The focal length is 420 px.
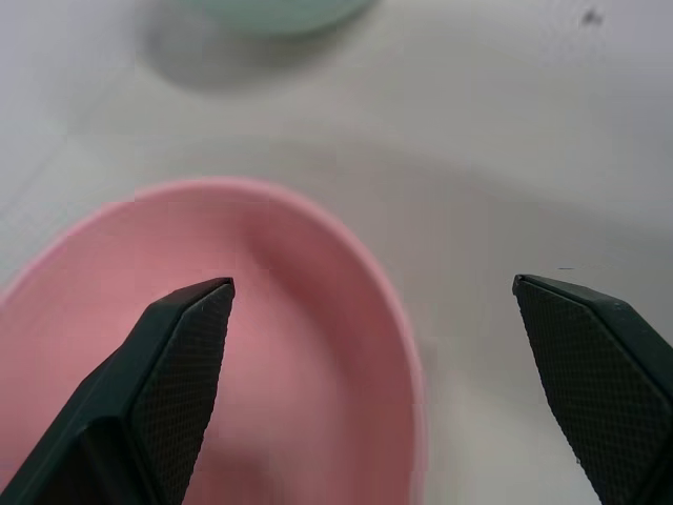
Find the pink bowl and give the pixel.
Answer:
(273, 358)

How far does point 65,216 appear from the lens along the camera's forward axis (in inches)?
8.24

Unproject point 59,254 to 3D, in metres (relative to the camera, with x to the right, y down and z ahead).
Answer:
(-0.093, 0.000, 0.137)

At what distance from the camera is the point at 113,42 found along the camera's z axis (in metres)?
0.244

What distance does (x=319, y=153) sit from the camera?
186 mm

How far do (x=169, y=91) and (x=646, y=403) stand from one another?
0.238m

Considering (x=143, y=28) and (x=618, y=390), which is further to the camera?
(x=143, y=28)

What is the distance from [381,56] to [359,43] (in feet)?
0.047

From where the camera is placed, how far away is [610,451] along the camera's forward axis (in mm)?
68

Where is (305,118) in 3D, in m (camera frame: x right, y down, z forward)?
(-0.015, -0.064, 0.195)

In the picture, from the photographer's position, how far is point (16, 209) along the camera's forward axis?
0.219 metres

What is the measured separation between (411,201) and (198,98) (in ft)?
0.418

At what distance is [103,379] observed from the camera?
0.201ft

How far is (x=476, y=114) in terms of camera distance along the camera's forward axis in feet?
0.590

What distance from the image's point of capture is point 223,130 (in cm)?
20.3

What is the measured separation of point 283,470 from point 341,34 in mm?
199

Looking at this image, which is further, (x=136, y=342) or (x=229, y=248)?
(x=229, y=248)

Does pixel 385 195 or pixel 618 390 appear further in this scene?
pixel 385 195
